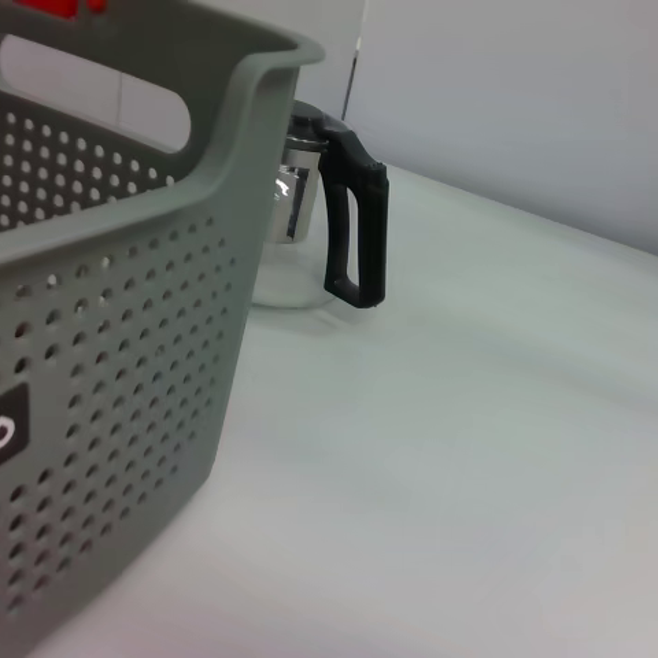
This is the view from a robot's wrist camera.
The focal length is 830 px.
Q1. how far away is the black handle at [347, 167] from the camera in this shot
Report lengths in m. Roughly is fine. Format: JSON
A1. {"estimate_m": 0.50}

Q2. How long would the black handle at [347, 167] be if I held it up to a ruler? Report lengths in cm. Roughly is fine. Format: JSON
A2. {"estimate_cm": 11}

